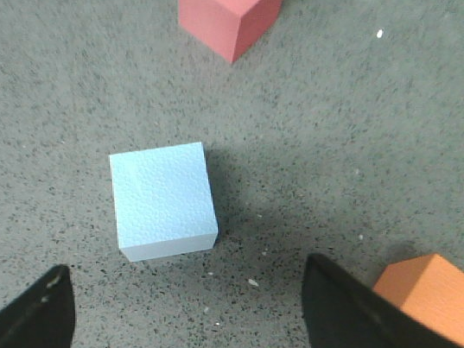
<question>left or right: which way does the red cube at x=230, y=11 go to reach the orange cube at x=421, y=297?</question>
<answer>right</answer>
<question>As seen in this image, should the gripper go up or down to move away from the red cube at x=230, y=11?</question>
<answer>down</answer>
<question>The red cube at x=230, y=11 stays where it is. Does the orange cube at x=421, y=297 need to move up or down in the image to get there?</question>
<answer>up</answer>
